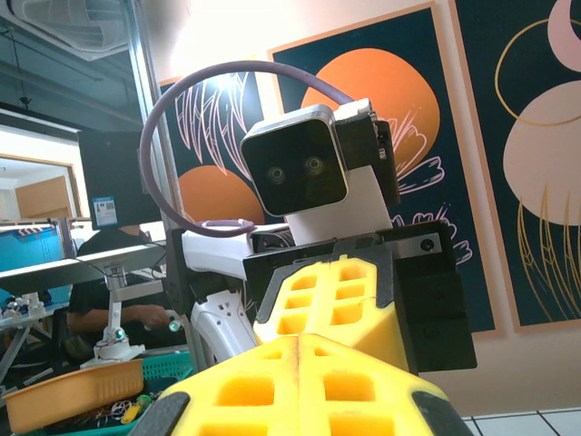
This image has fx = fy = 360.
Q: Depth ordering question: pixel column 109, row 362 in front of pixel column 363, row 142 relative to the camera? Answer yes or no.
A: No.
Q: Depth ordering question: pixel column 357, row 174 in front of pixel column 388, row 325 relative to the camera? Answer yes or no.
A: No.
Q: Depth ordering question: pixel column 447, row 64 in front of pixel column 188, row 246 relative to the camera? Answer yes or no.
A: No.
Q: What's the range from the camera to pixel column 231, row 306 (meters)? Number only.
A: 0.475
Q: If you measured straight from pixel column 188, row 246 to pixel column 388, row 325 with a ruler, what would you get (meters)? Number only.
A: 0.395
